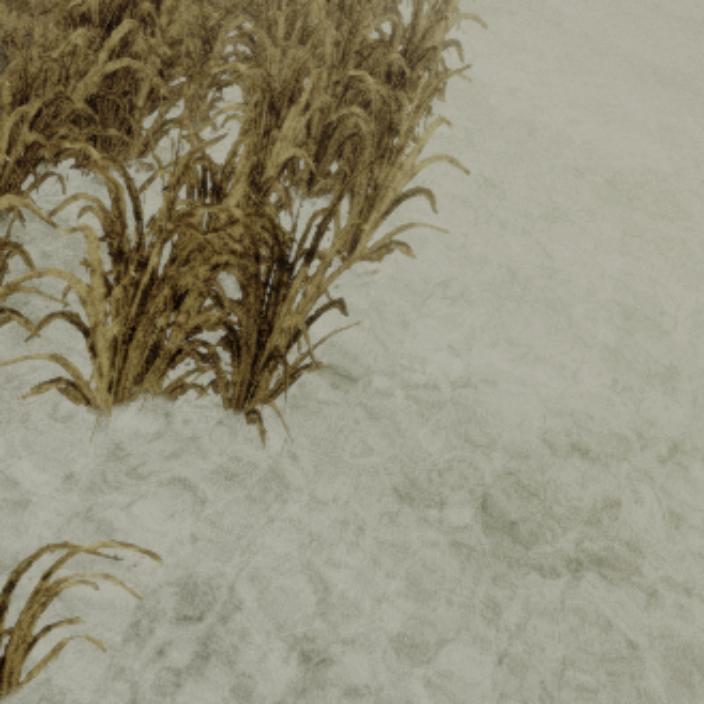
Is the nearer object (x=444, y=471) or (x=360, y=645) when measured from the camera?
(x=360, y=645)

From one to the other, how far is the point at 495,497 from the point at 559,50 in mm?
10047

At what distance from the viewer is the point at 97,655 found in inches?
119

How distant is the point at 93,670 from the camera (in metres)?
2.96

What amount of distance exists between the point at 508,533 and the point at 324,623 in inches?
53.6

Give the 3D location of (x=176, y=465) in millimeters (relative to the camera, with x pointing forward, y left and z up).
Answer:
(3790, 972, -626)

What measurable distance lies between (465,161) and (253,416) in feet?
15.8

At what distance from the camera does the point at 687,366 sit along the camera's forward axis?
6.19 metres

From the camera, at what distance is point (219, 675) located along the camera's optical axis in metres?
3.12

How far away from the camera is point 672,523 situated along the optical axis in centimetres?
476

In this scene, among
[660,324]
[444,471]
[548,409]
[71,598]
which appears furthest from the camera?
[660,324]

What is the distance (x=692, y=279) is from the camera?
744 centimetres

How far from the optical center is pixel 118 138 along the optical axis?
4.75m

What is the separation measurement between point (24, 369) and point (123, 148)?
1.88 metres

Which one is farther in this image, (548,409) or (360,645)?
(548,409)

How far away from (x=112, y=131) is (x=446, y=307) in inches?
111

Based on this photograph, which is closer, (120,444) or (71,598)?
(71,598)

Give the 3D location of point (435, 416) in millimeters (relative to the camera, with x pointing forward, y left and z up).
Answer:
(4714, -572, -439)

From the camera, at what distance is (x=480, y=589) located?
3.88 meters

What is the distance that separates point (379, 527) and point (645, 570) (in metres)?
1.80

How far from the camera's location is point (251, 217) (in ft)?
9.33

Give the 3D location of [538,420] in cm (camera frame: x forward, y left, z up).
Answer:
(503, -136, -50)

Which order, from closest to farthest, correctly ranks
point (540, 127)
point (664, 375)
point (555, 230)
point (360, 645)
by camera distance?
1. point (360, 645)
2. point (664, 375)
3. point (555, 230)
4. point (540, 127)
